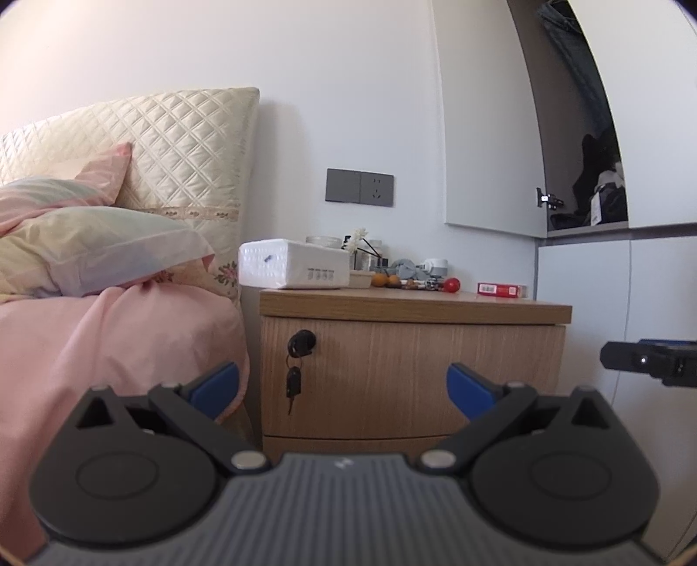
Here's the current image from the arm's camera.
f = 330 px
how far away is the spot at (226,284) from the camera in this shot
That's 0.641 metres.
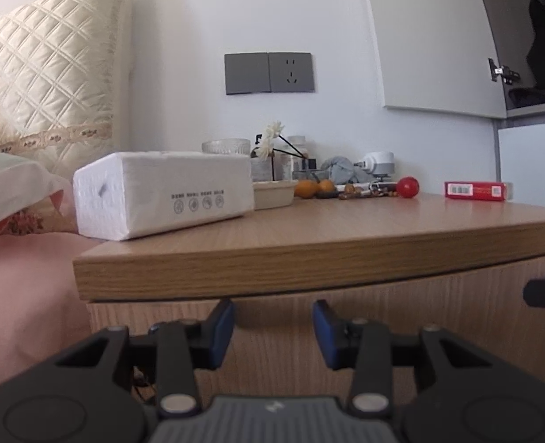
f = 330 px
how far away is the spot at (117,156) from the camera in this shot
That's 0.193 metres.
